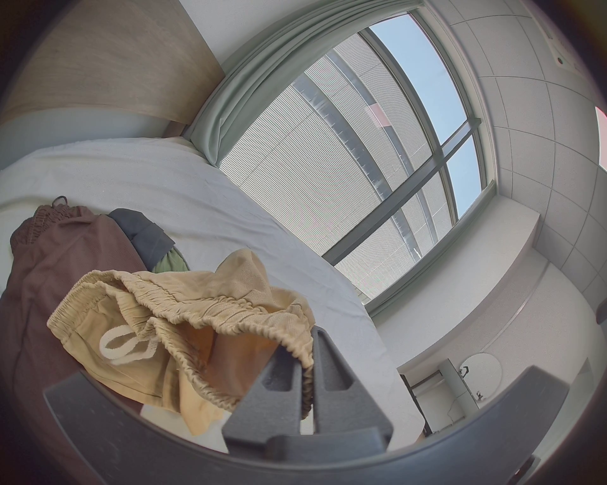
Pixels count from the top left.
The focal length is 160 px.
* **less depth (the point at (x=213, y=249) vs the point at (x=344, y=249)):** The point at (x=213, y=249).
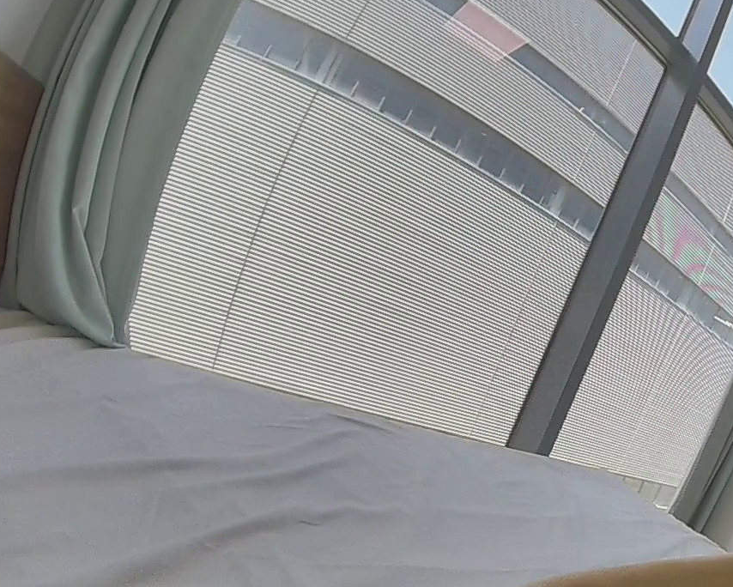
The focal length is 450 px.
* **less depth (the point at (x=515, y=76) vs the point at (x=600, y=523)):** The point at (x=600, y=523).
